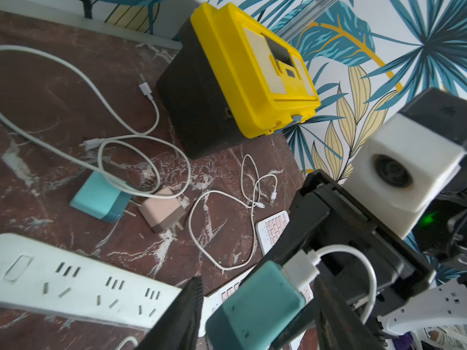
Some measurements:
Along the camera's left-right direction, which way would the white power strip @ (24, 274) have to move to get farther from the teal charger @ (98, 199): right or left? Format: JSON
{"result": "left"}
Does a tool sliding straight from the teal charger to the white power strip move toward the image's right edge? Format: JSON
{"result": "no"}
